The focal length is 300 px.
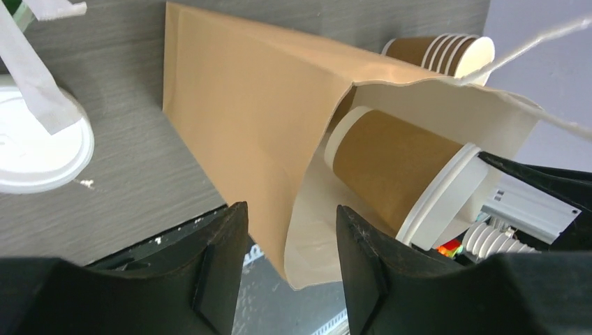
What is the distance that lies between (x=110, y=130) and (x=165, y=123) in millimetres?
55

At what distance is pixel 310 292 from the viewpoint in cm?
65.6

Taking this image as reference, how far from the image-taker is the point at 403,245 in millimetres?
87

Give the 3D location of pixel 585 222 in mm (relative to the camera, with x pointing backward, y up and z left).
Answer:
(-195, -34, -189)

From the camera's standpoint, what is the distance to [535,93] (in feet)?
2.171

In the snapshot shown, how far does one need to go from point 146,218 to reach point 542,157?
2.740ft

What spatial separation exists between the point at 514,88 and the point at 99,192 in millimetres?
835

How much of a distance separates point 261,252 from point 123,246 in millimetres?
219

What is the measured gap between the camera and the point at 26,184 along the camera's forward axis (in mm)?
254

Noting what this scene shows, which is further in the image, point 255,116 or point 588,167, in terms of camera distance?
point 588,167

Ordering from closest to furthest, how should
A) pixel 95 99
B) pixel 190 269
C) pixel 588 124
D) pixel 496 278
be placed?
pixel 496 278, pixel 190 269, pixel 95 99, pixel 588 124

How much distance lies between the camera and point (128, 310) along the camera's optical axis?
0.047 metres

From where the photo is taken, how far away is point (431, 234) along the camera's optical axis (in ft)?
0.664

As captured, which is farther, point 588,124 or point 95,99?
point 588,124

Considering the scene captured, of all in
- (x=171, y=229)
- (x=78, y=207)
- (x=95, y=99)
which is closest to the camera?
(x=95, y=99)

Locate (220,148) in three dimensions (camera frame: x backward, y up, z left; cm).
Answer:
(-21.0, 1.5, 5.3)

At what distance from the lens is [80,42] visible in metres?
0.272

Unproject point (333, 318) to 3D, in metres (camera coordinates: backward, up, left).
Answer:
(-0.770, -0.382, -0.096)

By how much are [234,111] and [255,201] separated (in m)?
0.059

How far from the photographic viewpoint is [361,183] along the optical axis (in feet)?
0.773

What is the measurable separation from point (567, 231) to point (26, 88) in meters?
0.314

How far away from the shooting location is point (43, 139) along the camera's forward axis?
251 mm

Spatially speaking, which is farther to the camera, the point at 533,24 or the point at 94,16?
the point at 533,24
